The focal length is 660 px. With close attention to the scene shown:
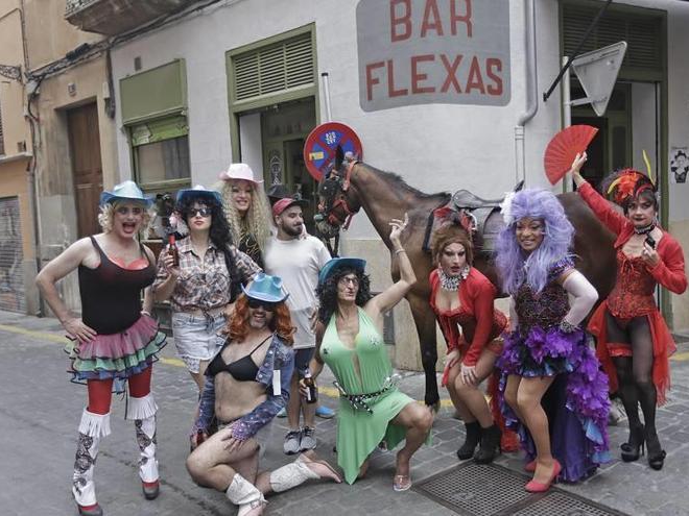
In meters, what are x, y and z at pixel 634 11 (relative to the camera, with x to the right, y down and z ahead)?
(3.37, -2.86, 7.52)

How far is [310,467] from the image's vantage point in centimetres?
423

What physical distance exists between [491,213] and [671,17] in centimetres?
482

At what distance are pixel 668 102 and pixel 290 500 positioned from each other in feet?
21.7

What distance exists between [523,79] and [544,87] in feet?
0.91

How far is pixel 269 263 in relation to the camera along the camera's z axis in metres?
4.90

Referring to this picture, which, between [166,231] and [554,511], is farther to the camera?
[166,231]

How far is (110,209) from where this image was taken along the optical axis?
4.06m

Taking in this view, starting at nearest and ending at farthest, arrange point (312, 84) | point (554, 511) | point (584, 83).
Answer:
point (554, 511) → point (584, 83) → point (312, 84)

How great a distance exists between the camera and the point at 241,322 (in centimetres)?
396

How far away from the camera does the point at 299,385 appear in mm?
4770

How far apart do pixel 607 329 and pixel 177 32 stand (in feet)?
25.8

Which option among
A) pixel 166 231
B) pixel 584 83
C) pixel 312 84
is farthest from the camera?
pixel 312 84

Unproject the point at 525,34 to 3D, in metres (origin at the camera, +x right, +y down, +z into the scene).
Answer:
(1.88, -2.32, 6.78)

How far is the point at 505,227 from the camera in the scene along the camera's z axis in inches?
157

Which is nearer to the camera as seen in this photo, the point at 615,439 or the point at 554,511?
the point at 554,511

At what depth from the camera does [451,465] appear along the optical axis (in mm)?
4428

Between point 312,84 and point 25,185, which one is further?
point 25,185

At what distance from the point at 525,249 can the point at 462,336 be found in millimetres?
835

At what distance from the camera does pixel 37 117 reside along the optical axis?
13.1 meters

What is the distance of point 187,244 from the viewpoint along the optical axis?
14.6 feet

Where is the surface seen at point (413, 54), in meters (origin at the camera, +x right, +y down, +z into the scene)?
(0.70, -2.04, 6.60)

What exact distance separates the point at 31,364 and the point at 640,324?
7553mm
